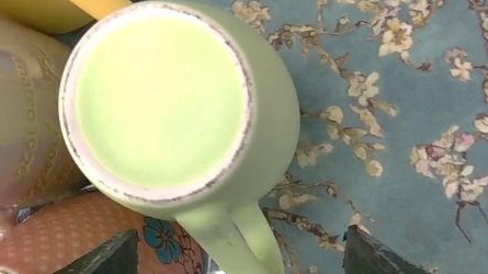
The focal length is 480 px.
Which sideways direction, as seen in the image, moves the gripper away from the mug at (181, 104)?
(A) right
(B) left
A
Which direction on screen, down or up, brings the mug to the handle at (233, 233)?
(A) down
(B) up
A
